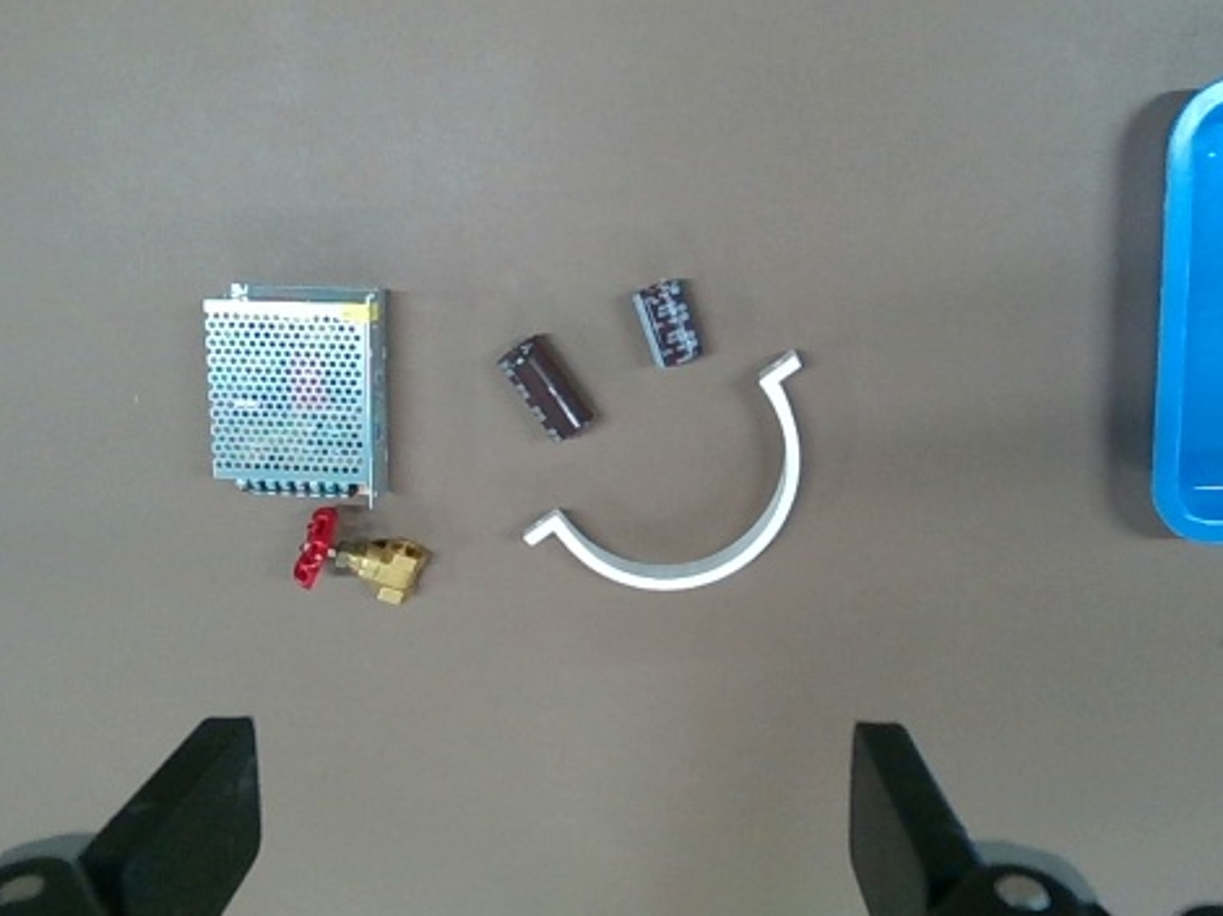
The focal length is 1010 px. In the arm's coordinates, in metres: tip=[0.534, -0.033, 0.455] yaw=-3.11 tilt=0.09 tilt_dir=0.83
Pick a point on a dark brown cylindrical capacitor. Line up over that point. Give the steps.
Dark brown cylindrical capacitor: pixel (532, 365)
Going straight down, the gripper lands at: (646, 384)
Gap right in the picture ≈ -0.067 m
Gap up in the picture ≈ 0.015 m
Picture right, in the arm's axes = (cos(yaw), sin(yaw)) = (cos(-3.11), sin(-3.11)) = (-1.000, -0.032)
Picture up, in the arm's axes = (-sin(yaw), cos(yaw)) = (0.032, -1.000)
Move = gap right × picture right + gap up × picture up = -0.067 × (-1.000, -0.032) + 0.015 × (0.032, -1.000) = (0.067, -0.013) m
New position = tip + move = (0.534, -0.033) + (0.067, -0.013) = (0.601, -0.046) m
Length of the move = √(0.067² + (-0.013)²) = 0.068 m
Lined up before the move (within 0.02 m)? 0.068 ≥ 0.02, so no
